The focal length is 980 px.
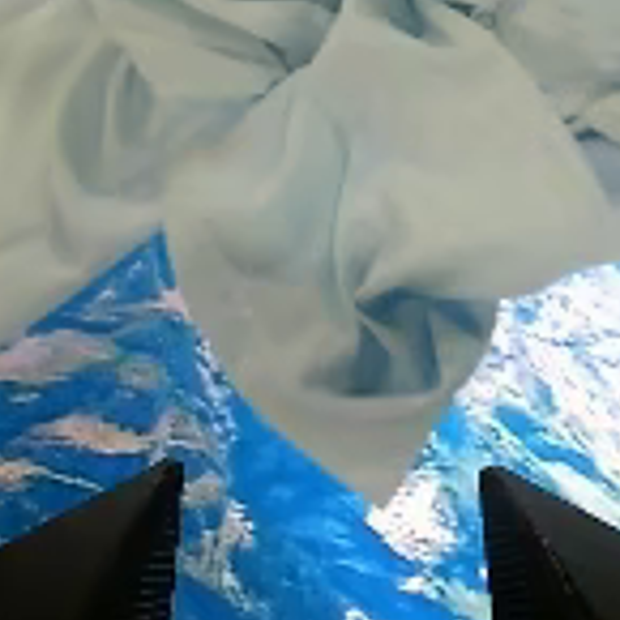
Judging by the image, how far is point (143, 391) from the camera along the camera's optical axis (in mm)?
418

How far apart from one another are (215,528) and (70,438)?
3.08 inches

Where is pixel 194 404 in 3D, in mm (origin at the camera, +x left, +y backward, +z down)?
(49, -411, 40)

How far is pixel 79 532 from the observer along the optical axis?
12.8 cm

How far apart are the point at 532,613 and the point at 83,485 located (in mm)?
298

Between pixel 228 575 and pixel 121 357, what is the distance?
0.108 metres

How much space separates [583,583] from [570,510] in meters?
0.022

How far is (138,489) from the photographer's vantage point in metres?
0.146

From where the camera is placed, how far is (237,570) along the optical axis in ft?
1.252

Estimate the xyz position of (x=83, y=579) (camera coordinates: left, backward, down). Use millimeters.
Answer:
(27, -116, 32)

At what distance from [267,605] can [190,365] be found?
0.347 ft

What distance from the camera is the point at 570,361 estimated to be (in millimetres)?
386

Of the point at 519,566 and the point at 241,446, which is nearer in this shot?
the point at 519,566

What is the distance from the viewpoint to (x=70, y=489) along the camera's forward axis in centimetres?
40.8

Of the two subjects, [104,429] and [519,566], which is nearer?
[519,566]

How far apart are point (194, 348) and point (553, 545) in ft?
0.985

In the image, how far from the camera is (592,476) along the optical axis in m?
0.368

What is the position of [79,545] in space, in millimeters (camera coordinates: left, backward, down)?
(30, -124, 30)

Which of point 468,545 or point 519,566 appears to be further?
point 468,545

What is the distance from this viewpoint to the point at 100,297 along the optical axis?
0.439 m

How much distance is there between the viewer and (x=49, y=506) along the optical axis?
40.7 centimetres
